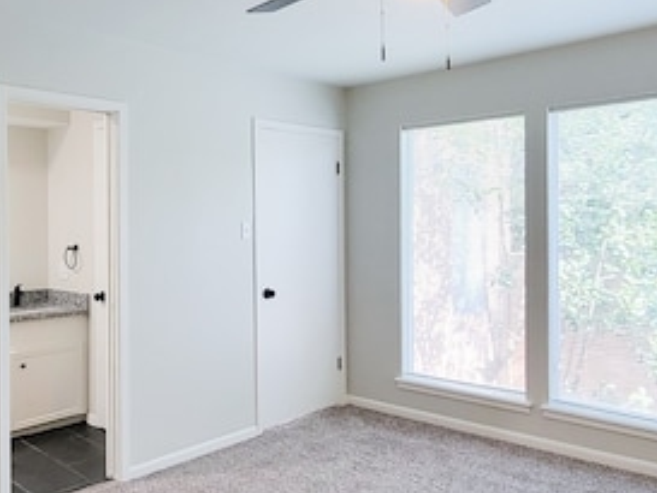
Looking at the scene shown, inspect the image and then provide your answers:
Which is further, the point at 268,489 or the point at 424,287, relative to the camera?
the point at 424,287

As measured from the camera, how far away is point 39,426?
4.29 meters

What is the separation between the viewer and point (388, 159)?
4.78 metres

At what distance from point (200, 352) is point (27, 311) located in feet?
4.01

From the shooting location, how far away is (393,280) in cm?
478

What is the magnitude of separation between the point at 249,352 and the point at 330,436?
765 millimetres

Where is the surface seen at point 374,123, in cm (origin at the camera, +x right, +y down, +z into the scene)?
(32, -93, 483)

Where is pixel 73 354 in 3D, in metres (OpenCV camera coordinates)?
(-1.82, 0.76, 4.45)

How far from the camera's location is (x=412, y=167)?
476 centimetres

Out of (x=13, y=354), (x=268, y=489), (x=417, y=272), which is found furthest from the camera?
(x=417, y=272)

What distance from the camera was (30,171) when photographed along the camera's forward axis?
4745 mm

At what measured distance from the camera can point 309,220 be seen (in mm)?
4705

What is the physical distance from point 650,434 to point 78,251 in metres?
3.83

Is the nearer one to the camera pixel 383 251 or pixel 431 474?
pixel 431 474

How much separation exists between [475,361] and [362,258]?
1.11m

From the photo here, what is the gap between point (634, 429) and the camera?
3.78 metres

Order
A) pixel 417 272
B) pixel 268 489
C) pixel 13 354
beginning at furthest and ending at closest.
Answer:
pixel 417 272
pixel 13 354
pixel 268 489

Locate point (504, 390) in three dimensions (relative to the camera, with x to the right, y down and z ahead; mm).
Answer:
(1112, 926, 4318)

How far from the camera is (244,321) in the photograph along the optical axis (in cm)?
422

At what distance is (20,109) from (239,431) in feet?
8.42

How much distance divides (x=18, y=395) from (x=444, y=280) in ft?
9.78

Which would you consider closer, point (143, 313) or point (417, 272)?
point (143, 313)

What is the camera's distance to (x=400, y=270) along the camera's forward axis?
15.6 ft
